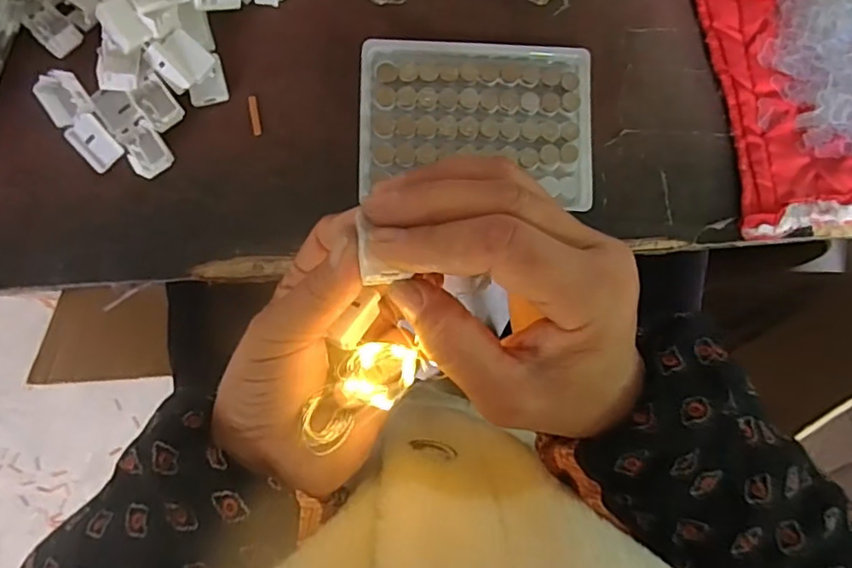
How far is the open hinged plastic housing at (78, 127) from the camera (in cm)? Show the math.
Opposite edges: (46, 73), (111, 167)
Actual size ≈ 6.0 cm
Apparent size = √((111 - 46)² + (167 - 73)²) = 114 px
Focal length ≈ 590 px
Depth = focal length × actual size / apparent size = 590 × 6.0 / 114 = 31.1 cm
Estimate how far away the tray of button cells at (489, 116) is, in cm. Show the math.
Opposite edges: (359, 125), (591, 125)
Actual size ≈ 13.0 cm
Apparent size = 591 - 359 = 232 px
Depth = focal length × actual size / apparent size = 590 × 13.0 / 232 = 33.1 cm
